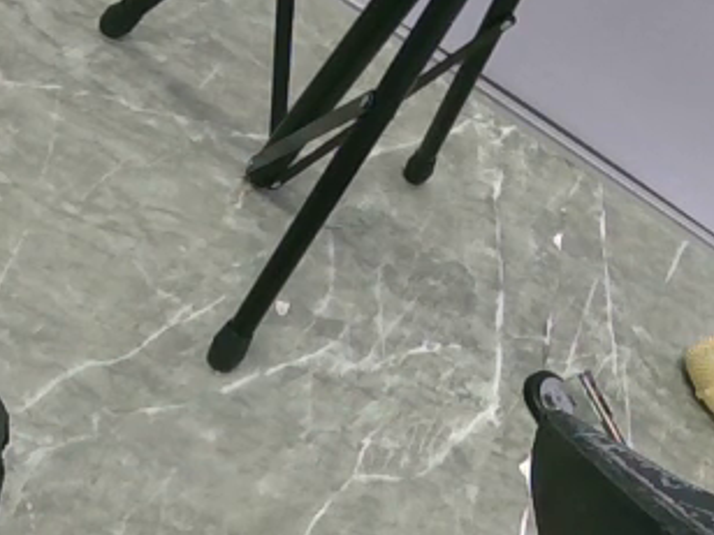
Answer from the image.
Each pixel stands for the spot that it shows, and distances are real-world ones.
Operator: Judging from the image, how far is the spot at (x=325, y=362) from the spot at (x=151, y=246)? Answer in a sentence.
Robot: In the real scene, the spot at (x=325, y=362) and the spot at (x=151, y=246) are separated by 114 millimeters, point to point.
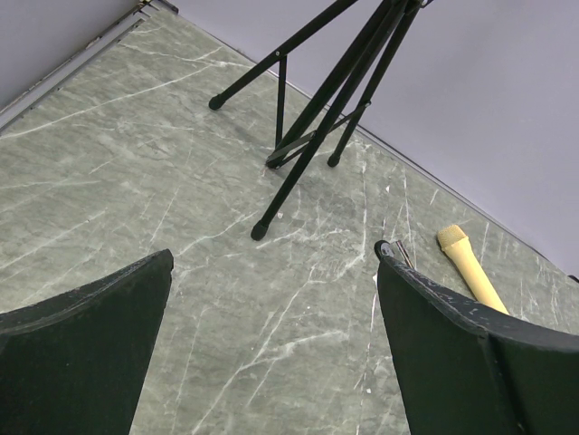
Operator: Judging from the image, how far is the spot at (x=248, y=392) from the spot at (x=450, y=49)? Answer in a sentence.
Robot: In the real scene, the spot at (x=248, y=392) and the spot at (x=450, y=49) are separated by 592 millimeters, point to point.
